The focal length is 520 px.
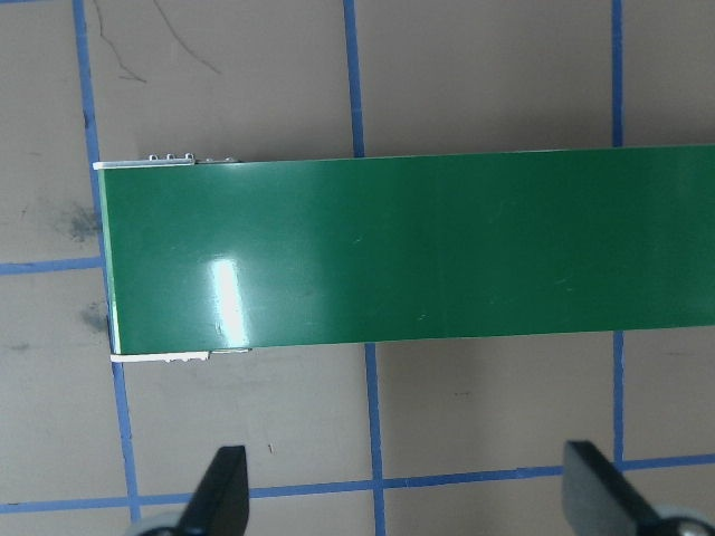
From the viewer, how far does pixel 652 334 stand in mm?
501

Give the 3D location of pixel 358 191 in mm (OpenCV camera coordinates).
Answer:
(-5, -59, 413)

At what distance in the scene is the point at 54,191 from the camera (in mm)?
476

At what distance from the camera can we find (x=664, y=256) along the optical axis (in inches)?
16.76

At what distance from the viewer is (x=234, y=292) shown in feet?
1.372

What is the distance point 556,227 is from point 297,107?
0.251 metres

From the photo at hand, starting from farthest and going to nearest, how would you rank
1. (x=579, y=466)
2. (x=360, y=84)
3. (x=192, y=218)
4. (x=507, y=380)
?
(x=507, y=380)
(x=360, y=84)
(x=192, y=218)
(x=579, y=466)

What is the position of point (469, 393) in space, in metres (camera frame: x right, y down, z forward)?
(0.103, 0.125, 0.503)

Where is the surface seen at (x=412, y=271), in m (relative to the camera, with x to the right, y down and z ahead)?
(0.040, 0.006, 0.420)

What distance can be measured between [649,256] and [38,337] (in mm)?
554

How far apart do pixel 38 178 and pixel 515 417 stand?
505mm

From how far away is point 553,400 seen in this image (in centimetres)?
50.5

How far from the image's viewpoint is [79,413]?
49.7cm

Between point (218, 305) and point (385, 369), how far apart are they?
17.4cm

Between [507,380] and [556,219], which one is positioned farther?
[507,380]

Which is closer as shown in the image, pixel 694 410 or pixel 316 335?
pixel 316 335

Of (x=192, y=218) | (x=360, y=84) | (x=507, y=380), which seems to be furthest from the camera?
(x=507, y=380)

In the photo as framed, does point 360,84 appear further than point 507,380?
No

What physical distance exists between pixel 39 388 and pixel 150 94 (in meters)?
0.298

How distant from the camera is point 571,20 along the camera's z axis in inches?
18.52

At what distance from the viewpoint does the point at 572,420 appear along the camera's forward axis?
0.508 meters

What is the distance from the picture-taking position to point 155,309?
418 millimetres

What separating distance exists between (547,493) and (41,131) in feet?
1.950
